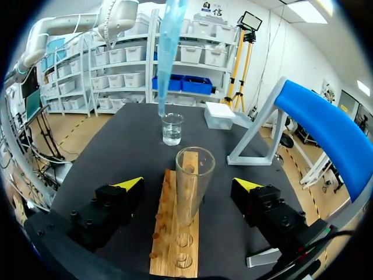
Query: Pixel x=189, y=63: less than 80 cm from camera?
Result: No
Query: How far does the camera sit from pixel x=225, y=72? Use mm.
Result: 1865 mm
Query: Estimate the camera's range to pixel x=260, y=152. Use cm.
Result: 39.8 cm
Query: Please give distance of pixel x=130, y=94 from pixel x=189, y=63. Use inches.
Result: 47.5 in
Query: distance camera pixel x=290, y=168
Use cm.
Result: 135.7 cm
